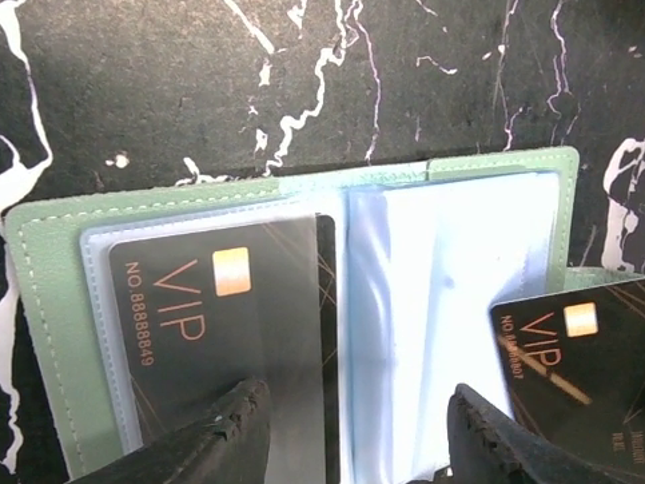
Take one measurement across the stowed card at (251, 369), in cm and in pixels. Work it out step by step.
Actual size: about 4.8 cm
Endpoints: (131, 386), (323, 360)
Size in the image = sqrt((323 - 131)^2 + (386 - 360)^2) = 194 px
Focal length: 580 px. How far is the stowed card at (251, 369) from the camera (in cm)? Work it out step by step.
Distance from the camera = focal length * actual size / size in the image = 580 * 4.8 / 194 = 14.4 cm
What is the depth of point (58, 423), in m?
0.14
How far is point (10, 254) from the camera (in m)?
0.12
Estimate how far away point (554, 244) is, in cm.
18.9
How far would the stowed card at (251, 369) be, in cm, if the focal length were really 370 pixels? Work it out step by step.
Distance from the camera = focal length * actual size / size in the image = 370 * 4.8 / 194 = 9.2 cm
